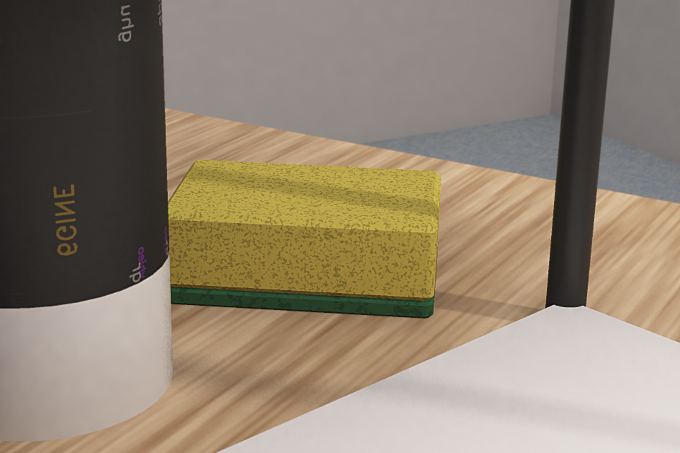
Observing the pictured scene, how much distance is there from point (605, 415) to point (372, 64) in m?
3.241

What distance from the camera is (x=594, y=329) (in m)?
0.407

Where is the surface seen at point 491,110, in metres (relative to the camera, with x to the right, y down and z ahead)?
(0.451, -0.346, 3.823)

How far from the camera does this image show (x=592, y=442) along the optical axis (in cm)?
34.2

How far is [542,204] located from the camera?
53.9cm

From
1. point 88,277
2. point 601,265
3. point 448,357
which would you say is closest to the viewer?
point 88,277

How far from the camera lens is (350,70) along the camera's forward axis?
11.578ft

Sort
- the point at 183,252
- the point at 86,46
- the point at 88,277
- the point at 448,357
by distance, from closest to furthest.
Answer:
the point at 86,46, the point at 88,277, the point at 448,357, the point at 183,252

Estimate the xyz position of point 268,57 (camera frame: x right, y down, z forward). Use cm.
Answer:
(-18.9, -44.4, 338.7)

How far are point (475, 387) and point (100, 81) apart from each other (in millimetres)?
137

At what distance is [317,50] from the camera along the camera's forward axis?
3456 mm

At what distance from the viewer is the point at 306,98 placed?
3485mm

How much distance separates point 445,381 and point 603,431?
4.9cm

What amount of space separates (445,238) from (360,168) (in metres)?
0.050

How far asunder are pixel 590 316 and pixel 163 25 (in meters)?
2.888

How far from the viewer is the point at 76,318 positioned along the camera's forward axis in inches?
13.55

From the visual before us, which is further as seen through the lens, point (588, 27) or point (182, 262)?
point (182, 262)

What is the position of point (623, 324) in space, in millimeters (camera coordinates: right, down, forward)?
(90, 31, 411)

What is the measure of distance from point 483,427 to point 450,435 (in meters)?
0.010

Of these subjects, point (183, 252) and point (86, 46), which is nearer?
point (86, 46)

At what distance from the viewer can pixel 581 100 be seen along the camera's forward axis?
398 millimetres

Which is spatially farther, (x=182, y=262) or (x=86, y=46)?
(x=182, y=262)

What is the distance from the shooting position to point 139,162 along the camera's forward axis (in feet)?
1.132
